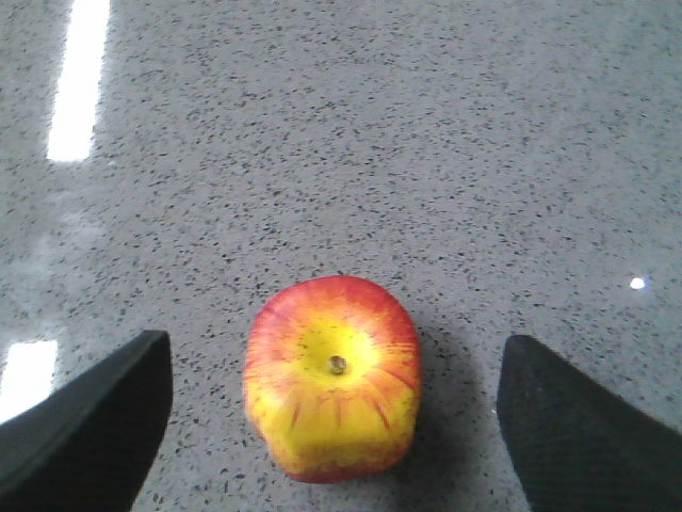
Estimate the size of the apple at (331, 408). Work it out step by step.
Actual span ≈ 7.0 cm
Edges: (331, 276), (331, 481)
Apparent span = 481 - 276 = 205 px
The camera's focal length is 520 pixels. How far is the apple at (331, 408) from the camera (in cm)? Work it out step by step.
Depth = focal length · actual span / apparent span = 520 · 7.0 / 205 = 17.8 cm
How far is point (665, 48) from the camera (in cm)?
34.2
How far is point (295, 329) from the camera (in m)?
0.180
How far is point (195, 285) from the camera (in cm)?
25.5
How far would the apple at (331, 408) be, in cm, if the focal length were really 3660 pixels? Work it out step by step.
Depth = focal length · actual span / apparent span = 3660 · 7.0 / 205 = 125.0 cm
